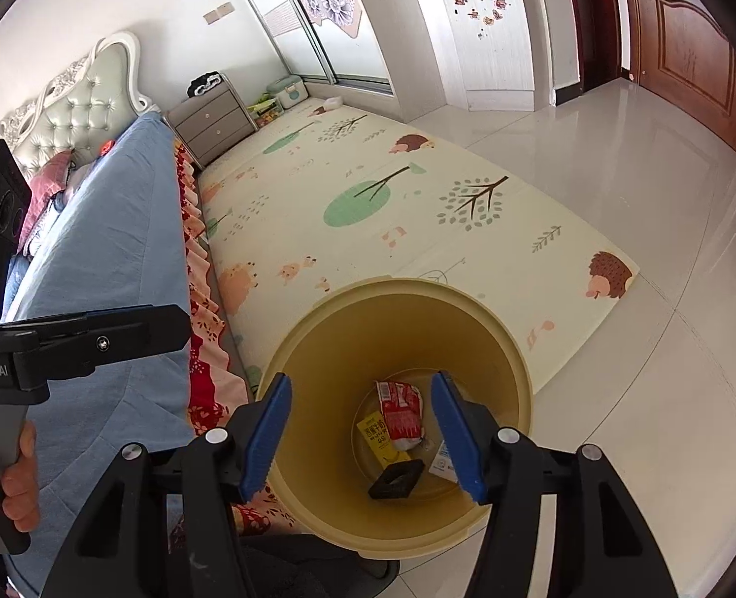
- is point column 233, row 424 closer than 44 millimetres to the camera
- No.
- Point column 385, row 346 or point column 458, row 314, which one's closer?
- Point column 458, row 314.
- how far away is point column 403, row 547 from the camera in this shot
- ~195 millimetres.
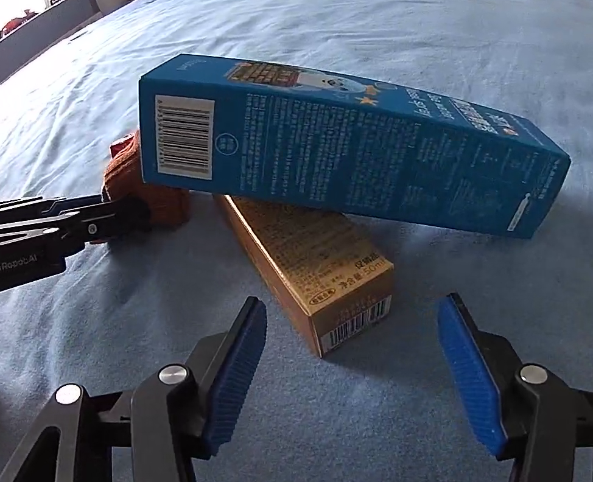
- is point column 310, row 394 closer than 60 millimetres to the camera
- No.
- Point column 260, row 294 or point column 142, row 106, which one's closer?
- Point column 142, row 106.
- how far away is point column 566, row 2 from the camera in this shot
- ~373 millimetres.
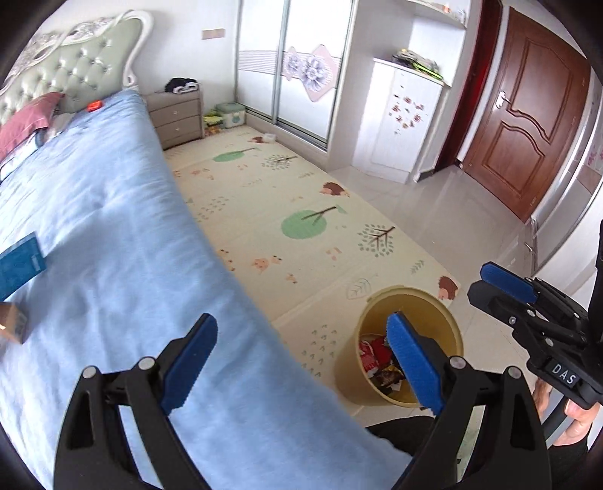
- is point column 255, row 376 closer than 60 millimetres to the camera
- No.
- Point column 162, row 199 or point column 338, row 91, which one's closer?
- Point column 162, row 199.
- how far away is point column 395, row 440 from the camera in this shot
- ~221 millimetres.
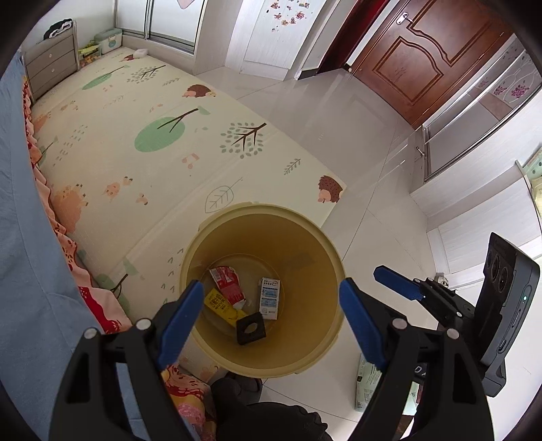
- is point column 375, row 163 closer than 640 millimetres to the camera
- No.
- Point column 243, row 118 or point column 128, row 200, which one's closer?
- Point column 128, row 200.
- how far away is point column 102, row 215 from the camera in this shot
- ~476 millimetres.
